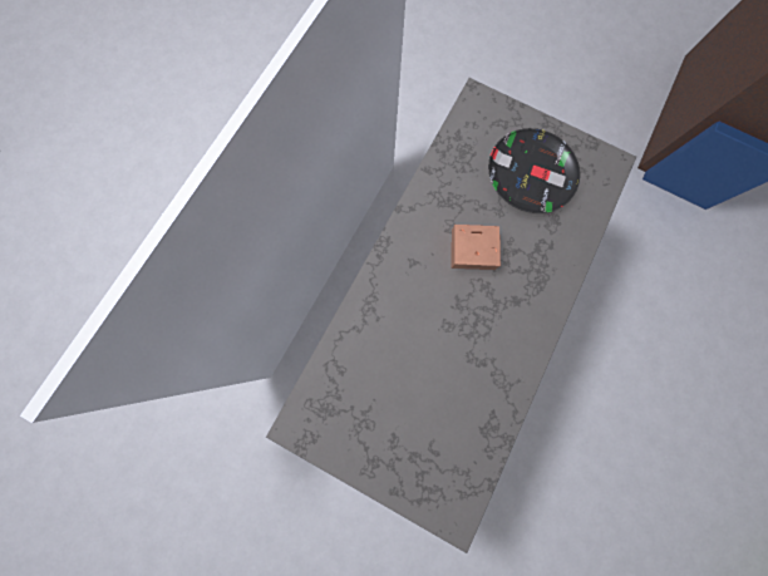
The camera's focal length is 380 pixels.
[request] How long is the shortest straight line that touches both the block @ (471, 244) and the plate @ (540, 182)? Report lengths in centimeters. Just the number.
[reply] 8.0
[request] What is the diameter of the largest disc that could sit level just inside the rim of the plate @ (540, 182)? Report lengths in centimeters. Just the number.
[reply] 24.4
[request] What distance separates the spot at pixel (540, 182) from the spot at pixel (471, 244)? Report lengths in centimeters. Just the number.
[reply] 28.8
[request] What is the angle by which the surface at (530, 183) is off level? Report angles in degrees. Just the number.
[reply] 0
